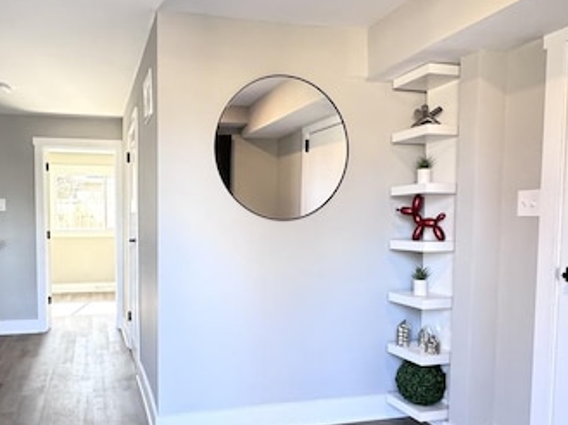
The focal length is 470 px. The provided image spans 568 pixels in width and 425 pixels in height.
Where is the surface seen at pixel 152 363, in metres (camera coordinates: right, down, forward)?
(-0.80, 0.92, 2.69)

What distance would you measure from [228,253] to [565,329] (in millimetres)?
1580

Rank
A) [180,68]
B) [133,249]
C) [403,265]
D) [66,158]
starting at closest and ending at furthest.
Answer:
[180,68] → [403,265] → [133,249] → [66,158]

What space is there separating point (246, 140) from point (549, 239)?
4.93ft

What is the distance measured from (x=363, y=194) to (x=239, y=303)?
3.20 ft

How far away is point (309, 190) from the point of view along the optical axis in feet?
9.08

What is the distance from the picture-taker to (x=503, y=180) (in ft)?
8.52

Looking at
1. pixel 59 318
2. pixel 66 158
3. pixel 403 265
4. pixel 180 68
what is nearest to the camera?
pixel 180 68

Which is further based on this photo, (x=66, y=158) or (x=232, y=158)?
(x=66, y=158)

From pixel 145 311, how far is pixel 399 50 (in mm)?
2160

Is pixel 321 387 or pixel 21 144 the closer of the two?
pixel 321 387

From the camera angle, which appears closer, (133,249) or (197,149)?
(197,149)

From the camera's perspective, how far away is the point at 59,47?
112 inches

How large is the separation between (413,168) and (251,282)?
1210 millimetres

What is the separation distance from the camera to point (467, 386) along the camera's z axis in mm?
2548

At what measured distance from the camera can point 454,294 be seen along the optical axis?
2.65 metres

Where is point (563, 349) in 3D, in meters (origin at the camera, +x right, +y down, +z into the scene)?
(1.20, 0.62, 2.29)

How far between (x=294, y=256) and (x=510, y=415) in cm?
132

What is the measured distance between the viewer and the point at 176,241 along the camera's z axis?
96.6 inches

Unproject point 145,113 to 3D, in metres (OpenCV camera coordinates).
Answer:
(-0.88, -0.62, 2.91)

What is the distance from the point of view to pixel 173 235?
2444 mm

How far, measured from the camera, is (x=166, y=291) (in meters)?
2.42

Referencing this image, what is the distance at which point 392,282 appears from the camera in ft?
9.76
